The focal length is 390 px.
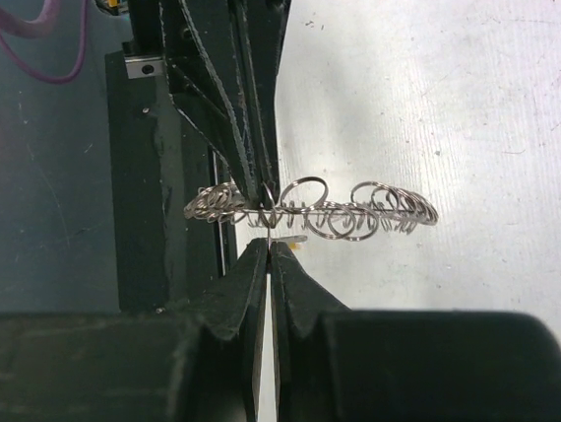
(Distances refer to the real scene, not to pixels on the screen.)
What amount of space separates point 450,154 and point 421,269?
11.8 cm

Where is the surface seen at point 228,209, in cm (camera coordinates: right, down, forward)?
(-2.4, -0.1, 17.8)

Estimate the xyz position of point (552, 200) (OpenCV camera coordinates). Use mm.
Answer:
(253, -10, 359)

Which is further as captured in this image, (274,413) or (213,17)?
(274,413)

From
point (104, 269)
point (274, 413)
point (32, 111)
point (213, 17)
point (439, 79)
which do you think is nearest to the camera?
point (213, 17)

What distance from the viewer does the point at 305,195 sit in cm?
41.9

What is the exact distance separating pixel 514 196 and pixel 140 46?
0.35 m

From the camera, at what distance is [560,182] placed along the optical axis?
0.36 metres

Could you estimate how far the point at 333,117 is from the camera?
0.41m

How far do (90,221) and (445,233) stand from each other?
0.42m

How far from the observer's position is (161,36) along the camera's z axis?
0.593 ft

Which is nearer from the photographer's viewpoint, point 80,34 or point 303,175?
point 303,175

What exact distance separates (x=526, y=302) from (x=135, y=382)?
415 mm

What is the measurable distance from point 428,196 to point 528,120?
116 mm

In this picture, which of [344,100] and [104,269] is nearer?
[344,100]

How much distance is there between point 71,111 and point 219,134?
0.42 m

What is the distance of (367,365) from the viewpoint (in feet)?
0.10

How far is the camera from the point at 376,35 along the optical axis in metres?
0.41

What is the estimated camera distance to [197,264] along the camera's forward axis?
448 mm

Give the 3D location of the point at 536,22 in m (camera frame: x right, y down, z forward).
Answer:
(0.248, -0.182, 0.369)

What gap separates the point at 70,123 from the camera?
50.3 centimetres

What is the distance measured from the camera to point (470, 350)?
0.03 meters

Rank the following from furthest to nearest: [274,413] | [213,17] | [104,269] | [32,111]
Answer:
[32,111], [104,269], [274,413], [213,17]
